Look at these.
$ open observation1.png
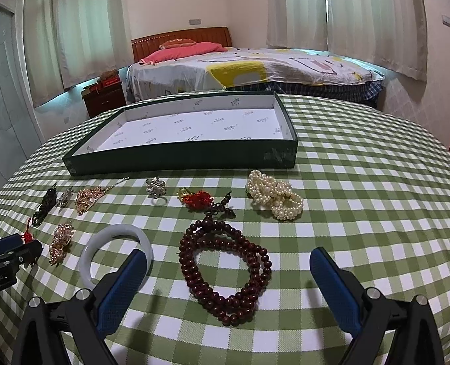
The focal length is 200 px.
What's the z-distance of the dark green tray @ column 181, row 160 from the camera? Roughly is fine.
223 mm
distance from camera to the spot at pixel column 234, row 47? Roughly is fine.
2307 mm
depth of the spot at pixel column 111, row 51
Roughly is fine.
1728 mm
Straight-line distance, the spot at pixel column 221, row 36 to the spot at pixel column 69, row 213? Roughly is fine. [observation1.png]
3042 mm
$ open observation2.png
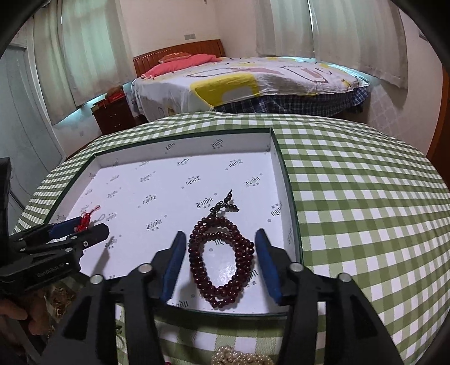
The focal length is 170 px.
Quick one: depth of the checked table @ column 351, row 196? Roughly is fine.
157 mm
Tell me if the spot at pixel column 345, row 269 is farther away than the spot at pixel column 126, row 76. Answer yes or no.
no
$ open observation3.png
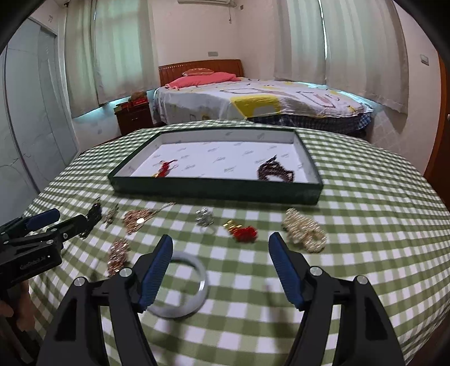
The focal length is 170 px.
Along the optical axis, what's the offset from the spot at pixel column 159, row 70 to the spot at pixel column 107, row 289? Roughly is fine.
-1916 mm
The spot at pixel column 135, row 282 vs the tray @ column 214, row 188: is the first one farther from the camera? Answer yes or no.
no
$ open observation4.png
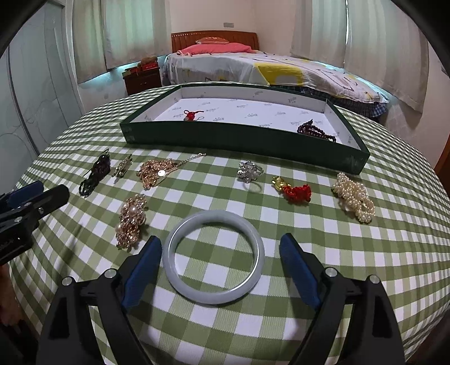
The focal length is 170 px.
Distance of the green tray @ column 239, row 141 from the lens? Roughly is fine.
183 mm
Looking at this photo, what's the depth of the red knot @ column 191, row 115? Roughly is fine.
246 mm
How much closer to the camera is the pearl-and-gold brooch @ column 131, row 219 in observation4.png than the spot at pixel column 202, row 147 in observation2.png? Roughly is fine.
125 mm
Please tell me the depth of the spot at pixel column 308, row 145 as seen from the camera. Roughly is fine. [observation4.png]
162 mm
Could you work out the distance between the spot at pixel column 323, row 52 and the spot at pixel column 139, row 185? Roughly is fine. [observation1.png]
1945 mm
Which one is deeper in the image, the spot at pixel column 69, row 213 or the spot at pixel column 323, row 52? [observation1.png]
the spot at pixel column 323, row 52
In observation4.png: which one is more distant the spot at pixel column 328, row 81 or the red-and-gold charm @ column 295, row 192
the spot at pixel column 328, row 81
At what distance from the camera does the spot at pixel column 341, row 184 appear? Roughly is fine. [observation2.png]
172 mm
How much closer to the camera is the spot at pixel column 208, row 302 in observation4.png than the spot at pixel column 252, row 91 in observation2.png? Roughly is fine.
379 mm
